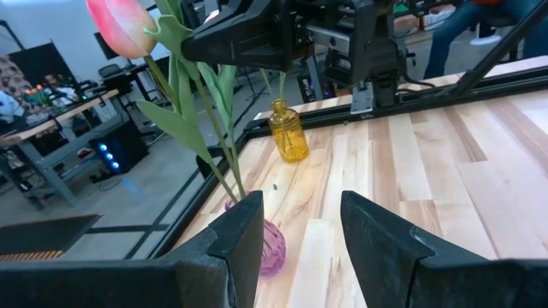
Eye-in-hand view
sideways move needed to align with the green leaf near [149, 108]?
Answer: 0.106 m left, approximately.
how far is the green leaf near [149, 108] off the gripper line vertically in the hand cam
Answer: Roughly 0.019 m up.
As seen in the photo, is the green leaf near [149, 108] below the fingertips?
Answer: No.
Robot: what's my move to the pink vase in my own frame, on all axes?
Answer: 0.016 m left, 0.176 m down and 0.178 m forward to reach the pink vase.
